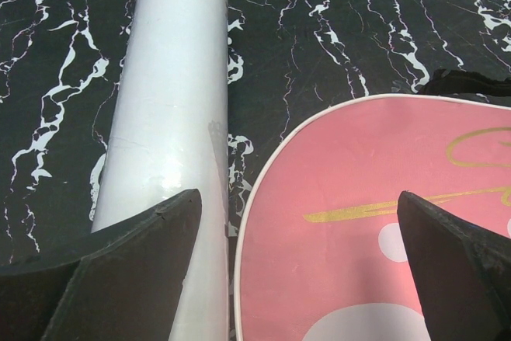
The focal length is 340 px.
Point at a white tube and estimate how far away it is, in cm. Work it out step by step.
Location: (166, 154)
Edges: (107, 154), (226, 154)
Apparent size = 226 - 107 = 119 px
Actual size ~ 6.4 cm
Distance = focal length * actual size / apparent size = 340 * 6.4 / 119 = 18.3 cm
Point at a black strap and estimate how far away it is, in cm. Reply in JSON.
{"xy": [450, 81], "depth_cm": 26.1}
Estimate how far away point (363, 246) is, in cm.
17.4
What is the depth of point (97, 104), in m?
0.249
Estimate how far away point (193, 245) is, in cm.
14.4
